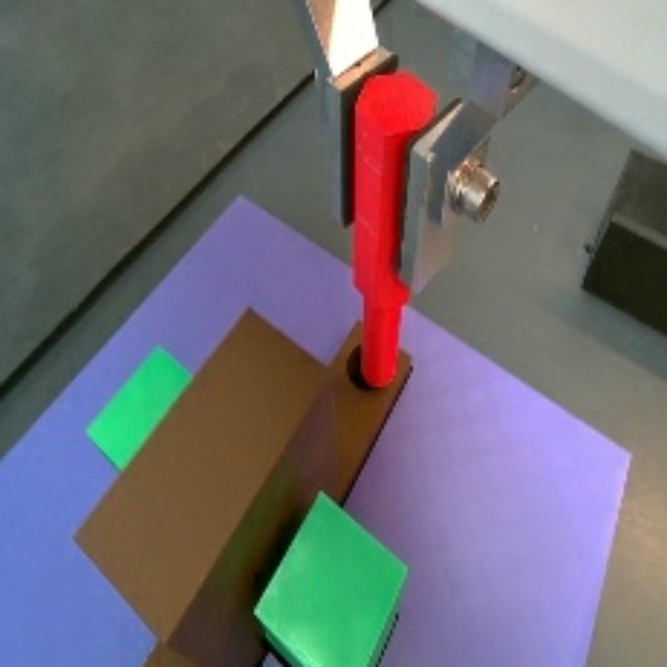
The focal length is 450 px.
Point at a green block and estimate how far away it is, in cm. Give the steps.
Pixel: (330, 607)
Opposite edges: (278, 568), (389, 629)
Span in pixels = √((389 - 278)² + (629 - 568)²) = 127 px
Physical span ≈ 3.2 cm
Depth = focal length · physical span / span in pixels = 450 · 3.2 / 127 = 11.3 cm
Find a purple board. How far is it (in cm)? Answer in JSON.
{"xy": [500, 506], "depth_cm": 18.5}
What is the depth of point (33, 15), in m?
0.28
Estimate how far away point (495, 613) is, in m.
0.17
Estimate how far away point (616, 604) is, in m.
0.22
